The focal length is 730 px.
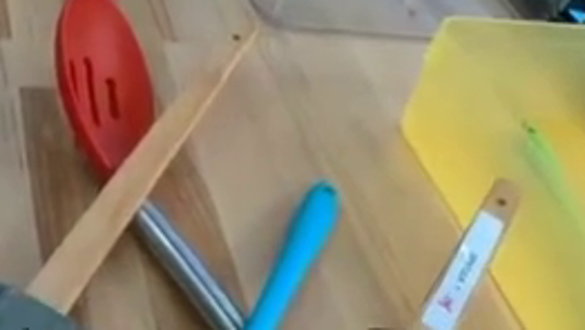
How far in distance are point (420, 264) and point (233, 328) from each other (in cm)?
12.8

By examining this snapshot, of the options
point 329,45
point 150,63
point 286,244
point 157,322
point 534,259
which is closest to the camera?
point 157,322

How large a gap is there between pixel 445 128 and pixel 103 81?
0.620 ft

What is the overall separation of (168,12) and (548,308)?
0.272 meters

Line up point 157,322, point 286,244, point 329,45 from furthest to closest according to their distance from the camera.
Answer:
point 329,45 > point 286,244 > point 157,322

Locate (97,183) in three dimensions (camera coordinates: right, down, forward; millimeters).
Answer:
(-92, 9, 333)

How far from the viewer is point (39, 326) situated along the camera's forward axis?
0.251m

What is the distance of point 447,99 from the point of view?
422mm

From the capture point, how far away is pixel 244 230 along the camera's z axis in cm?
34.9

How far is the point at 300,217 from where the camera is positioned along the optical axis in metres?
0.357

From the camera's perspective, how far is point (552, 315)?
0.358m

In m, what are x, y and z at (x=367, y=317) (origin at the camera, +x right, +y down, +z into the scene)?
(0.033, 0.071, 0.340)

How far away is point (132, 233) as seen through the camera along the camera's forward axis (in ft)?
1.047

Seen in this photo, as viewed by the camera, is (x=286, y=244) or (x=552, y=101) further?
(x=552, y=101)

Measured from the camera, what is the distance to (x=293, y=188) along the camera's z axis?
15.09 inches

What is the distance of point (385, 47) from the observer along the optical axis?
0.516 m

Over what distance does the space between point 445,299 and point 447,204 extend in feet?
0.400

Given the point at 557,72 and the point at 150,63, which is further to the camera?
the point at 557,72

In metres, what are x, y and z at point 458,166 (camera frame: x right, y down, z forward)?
(0.086, 0.002, 0.414)

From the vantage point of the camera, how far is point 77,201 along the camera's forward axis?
0.321 metres

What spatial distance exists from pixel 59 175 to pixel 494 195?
0.201 metres

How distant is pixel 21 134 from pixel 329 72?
206mm
